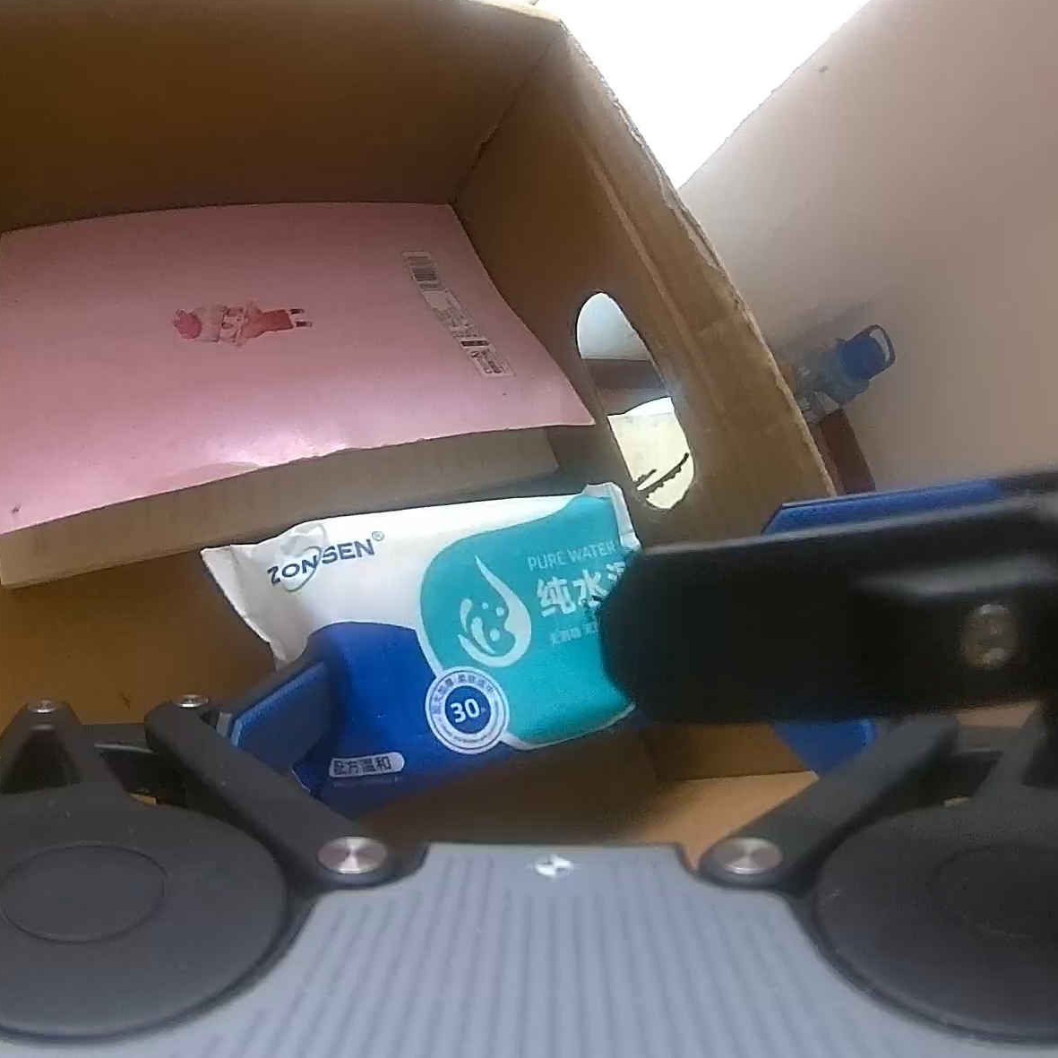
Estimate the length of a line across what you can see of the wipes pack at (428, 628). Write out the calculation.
Physical span ≈ 5.7 cm
Edge pixels: (414, 509), (447, 773)
Apparent span = √((447 - 414)² + (773 - 509)²) = 266 px
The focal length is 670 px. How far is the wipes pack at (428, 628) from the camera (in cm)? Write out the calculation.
Distance from the camera = focal length · physical span / apparent span = 670 · 5.7 / 266 = 14.4 cm
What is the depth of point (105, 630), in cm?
16.0
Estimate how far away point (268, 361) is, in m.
0.187
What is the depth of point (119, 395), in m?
0.158
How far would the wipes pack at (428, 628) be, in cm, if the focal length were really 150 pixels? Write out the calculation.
Distance from the camera = focal length · physical span / apparent span = 150 · 5.7 / 266 = 3.2 cm
